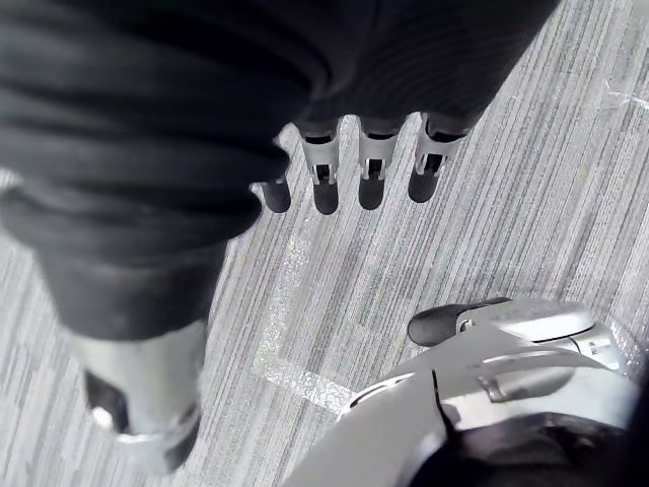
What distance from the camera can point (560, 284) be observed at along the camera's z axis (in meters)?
0.503

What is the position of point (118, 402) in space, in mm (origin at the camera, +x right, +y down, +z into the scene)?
(-40, 30, 63)

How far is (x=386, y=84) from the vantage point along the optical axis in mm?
80

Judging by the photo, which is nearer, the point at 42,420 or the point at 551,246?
the point at 551,246

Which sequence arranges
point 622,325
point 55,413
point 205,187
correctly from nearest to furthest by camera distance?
point 205,187, point 622,325, point 55,413

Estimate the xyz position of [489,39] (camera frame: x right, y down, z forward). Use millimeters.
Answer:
(37, -47, 66)

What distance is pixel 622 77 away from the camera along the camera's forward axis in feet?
1.645

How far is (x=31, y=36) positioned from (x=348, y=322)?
22.29 inches

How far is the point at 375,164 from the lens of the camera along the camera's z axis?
0.165m

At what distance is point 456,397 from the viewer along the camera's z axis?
0.201m

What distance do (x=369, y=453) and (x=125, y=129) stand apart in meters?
0.197

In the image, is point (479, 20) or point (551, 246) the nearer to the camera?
point (479, 20)

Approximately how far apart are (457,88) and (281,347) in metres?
0.581

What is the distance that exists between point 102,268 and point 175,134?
0.082 feet

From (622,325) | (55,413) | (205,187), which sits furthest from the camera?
(55,413)

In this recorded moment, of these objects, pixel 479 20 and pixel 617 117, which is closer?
pixel 479 20

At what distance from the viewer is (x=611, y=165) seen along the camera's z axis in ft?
1.635

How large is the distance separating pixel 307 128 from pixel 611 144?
630 mm

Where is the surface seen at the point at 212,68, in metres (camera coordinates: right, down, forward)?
(-0.015, -0.027, 0.045)

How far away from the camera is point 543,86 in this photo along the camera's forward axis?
1.756 feet

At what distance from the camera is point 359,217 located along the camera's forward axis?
1.921ft

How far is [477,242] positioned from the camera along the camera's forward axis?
21.36 inches

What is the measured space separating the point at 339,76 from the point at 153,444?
95 millimetres
